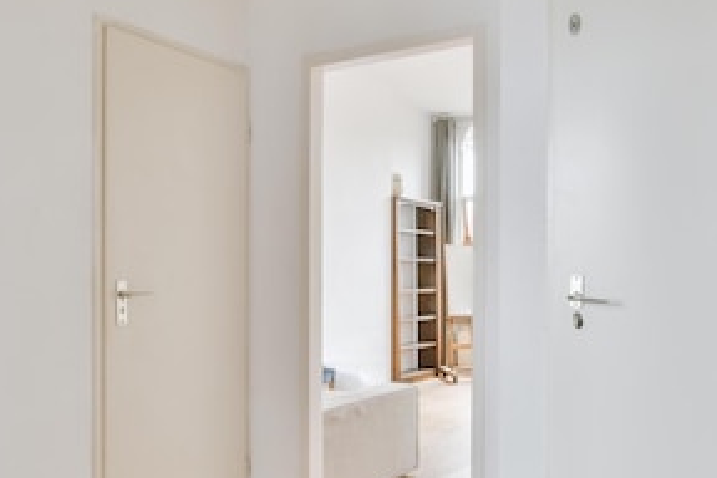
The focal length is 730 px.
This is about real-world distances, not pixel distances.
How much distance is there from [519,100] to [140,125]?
1.57 metres

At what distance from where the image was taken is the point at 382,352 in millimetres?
7064

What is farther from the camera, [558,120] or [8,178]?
[8,178]

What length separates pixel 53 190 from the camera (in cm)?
270

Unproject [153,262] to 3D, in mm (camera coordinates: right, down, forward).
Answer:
(-803, 108, 3010)

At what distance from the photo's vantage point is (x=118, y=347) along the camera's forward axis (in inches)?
113

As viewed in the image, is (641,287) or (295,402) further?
(295,402)

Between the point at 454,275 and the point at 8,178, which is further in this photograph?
the point at 454,275

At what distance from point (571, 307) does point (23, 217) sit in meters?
1.84

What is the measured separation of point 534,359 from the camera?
2.04 metres

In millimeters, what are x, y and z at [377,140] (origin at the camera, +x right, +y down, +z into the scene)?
(220, -938, 7261)

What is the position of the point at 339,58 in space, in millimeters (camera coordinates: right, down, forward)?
(-60, -752, 3191)

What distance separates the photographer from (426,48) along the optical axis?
2.98 m

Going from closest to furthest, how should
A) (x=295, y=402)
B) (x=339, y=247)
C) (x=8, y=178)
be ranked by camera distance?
(x=8, y=178) → (x=295, y=402) → (x=339, y=247)

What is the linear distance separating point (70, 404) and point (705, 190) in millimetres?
2241

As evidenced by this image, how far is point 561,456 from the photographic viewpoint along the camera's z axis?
192cm

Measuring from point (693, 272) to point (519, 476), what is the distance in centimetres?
76

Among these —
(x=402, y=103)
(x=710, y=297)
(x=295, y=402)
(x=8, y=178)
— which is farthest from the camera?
(x=402, y=103)

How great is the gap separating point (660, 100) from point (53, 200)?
2.04 meters

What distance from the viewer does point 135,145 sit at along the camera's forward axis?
2975 mm

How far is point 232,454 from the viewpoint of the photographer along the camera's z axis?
3316mm

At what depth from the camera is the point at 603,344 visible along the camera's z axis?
186 cm

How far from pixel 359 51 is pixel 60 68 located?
1.13 m
